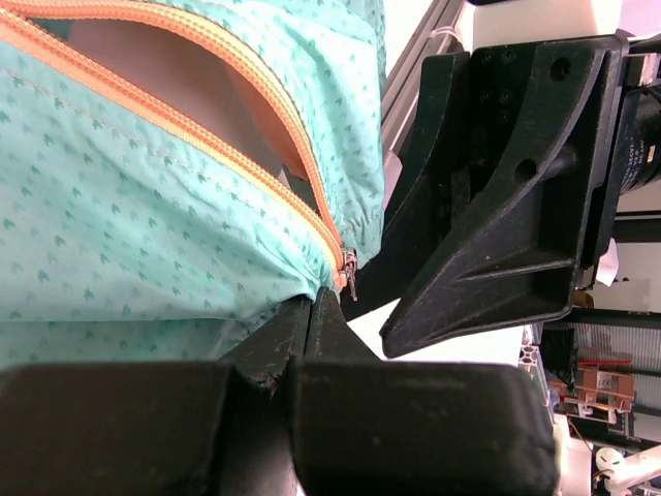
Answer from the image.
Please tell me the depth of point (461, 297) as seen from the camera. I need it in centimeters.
15.0

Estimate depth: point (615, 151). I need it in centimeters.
14.7

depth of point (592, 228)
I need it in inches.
6.1

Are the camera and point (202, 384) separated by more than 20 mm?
Yes

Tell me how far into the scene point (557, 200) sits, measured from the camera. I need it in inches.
5.9

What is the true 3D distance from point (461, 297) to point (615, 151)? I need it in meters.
0.077

